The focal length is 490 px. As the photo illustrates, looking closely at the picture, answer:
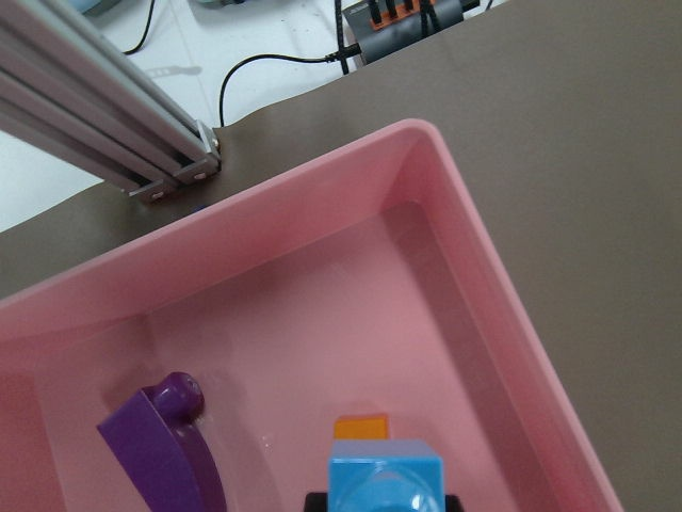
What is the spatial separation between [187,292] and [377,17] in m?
0.289

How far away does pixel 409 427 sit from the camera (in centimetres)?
30.8

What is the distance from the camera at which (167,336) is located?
1.123ft

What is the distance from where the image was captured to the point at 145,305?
1.096 ft

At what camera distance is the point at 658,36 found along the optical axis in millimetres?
324

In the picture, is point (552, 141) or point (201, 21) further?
point (201, 21)

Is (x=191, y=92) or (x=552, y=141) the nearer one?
(x=552, y=141)

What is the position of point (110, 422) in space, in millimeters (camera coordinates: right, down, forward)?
(-144, 105, 305)

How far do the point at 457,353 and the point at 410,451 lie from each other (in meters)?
0.183

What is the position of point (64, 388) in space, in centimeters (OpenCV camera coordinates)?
(-19.7, 9.5, 34.9)

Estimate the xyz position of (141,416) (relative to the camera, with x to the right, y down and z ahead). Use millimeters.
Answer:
(-123, 99, 302)

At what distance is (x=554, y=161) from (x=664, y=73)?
0.302ft

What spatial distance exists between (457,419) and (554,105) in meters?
0.214

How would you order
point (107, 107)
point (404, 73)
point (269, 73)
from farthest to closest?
1. point (269, 73)
2. point (404, 73)
3. point (107, 107)

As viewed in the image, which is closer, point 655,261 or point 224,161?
point 655,261

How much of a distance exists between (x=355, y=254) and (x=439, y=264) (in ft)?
0.183

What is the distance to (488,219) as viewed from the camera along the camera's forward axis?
322 millimetres

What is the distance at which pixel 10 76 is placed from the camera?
210 mm

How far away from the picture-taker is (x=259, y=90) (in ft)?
1.564

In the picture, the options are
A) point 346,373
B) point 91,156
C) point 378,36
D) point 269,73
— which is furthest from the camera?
point 269,73

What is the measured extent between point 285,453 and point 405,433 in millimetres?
78

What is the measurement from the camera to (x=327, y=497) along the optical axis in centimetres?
13.8

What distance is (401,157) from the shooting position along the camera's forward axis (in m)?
0.262
